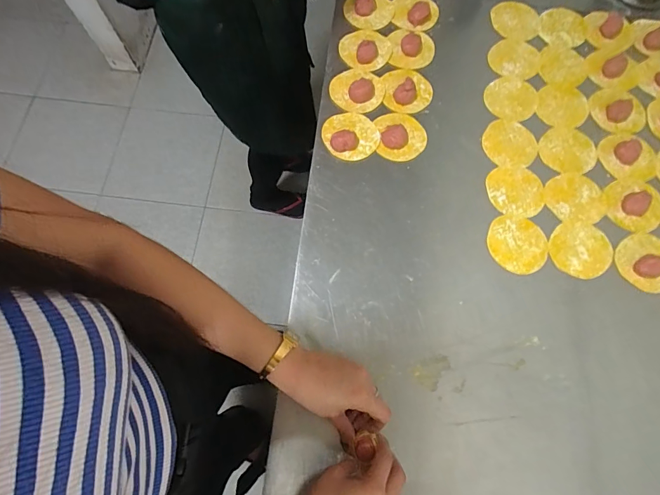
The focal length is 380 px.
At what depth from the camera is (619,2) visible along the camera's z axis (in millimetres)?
677

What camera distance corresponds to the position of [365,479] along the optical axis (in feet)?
1.177

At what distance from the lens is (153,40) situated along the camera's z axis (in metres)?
1.543

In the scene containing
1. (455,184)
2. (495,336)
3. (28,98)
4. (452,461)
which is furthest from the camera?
(28,98)

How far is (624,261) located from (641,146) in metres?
0.189

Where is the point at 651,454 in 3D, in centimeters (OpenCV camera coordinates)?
(37.2, 24.0, 43.9)

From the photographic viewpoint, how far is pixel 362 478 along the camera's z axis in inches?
14.24

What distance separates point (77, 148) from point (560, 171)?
167.3 centimetres

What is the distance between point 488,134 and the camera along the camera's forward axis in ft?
1.889

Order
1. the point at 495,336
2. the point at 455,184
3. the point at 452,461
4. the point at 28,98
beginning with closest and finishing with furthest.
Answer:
1. the point at 452,461
2. the point at 495,336
3. the point at 455,184
4. the point at 28,98

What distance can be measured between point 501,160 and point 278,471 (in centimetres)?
51.4

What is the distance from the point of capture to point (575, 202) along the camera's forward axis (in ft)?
1.783

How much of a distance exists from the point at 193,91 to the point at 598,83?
126.9 cm

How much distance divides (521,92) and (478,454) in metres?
0.527

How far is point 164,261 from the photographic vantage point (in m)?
0.326

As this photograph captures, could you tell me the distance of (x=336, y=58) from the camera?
1.996ft

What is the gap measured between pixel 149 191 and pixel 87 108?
45.9cm

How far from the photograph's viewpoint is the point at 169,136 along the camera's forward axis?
1.430 meters

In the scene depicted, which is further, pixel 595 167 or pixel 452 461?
pixel 595 167

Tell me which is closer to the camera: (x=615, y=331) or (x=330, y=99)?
(x=615, y=331)

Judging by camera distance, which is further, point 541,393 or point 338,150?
point 338,150

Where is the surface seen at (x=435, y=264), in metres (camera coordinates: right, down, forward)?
(0.143, 0.023, 0.513)

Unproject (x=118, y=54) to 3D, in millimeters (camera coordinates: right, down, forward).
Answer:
(-811, -742, 1458)
